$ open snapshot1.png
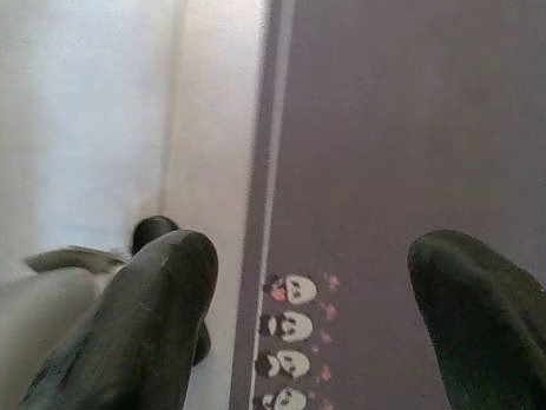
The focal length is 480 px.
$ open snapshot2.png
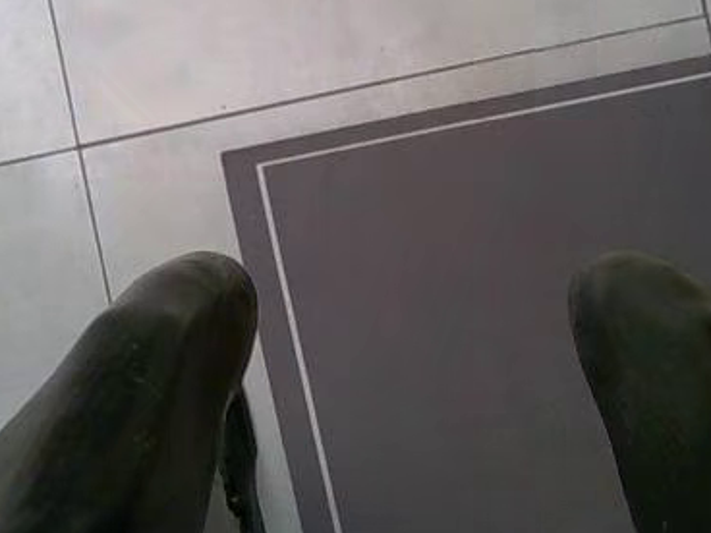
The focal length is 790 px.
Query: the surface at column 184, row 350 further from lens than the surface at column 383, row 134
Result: nope
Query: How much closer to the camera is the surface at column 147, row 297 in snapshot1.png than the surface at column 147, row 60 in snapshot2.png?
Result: 543 mm
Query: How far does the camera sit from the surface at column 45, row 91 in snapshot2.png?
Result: 609 mm
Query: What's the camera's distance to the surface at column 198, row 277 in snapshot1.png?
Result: 90 mm
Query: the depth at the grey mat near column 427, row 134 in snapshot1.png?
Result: 618 mm
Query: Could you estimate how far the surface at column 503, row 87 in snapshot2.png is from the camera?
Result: 630 mm
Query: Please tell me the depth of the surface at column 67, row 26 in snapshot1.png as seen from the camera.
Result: 582 mm
